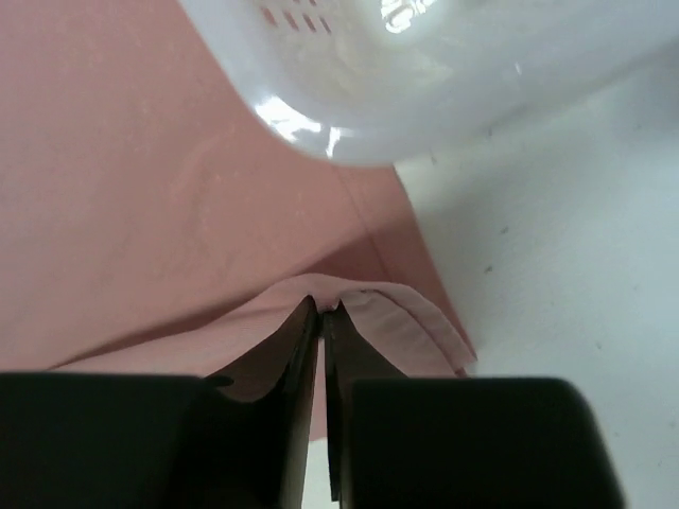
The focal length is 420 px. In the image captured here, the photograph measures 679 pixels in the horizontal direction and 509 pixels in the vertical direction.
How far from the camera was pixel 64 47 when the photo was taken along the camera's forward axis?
0.21 m

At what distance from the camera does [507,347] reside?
23.0cm

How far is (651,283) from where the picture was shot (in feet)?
0.68

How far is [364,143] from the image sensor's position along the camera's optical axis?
4.25 inches

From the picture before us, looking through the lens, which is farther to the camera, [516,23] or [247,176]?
[247,176]

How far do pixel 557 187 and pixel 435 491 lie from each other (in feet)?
0.67

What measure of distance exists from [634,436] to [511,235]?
14.2 centimetres

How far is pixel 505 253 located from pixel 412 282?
0.05 meters

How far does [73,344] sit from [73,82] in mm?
166

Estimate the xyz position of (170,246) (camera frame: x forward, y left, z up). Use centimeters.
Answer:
(24.2, 9.9, 0.8)

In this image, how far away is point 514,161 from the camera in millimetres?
199

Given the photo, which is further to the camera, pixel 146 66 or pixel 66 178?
pixel 66 178

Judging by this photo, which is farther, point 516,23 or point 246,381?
point 516,23

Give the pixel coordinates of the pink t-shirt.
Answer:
(350,302)

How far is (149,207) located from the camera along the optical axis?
0.775 feet

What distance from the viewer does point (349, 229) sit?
0.22 m

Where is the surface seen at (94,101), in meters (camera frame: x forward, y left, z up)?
(0.221, 0.132, 0.086)

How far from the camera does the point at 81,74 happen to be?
21.8 cm
